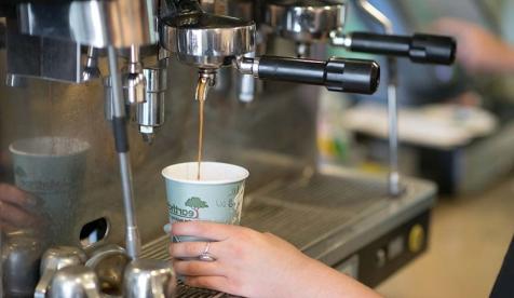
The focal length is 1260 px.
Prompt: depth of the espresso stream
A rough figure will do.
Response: 127 centimeters

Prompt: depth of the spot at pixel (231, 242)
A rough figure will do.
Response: 117 centimeters

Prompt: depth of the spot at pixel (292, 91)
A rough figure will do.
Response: 165 centimeters

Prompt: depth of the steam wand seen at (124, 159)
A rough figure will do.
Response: 106 centimeters

